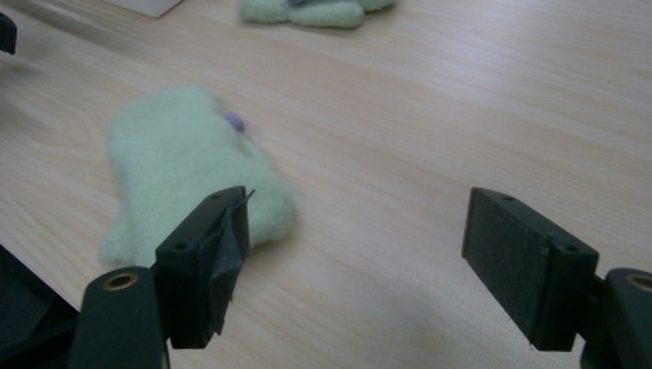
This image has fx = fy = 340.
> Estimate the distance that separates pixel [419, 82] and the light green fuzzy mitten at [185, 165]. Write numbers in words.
fourteen centimetres
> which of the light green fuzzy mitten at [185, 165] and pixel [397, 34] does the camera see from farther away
pixel [397, 34]
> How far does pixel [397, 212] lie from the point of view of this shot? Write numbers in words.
fifteen centimetres
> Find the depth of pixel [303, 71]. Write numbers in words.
twenty-one centimetres
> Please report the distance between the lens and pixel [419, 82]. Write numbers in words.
twenty centimetres
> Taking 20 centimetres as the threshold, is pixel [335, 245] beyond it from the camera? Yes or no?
no
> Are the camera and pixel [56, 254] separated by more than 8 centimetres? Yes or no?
yes
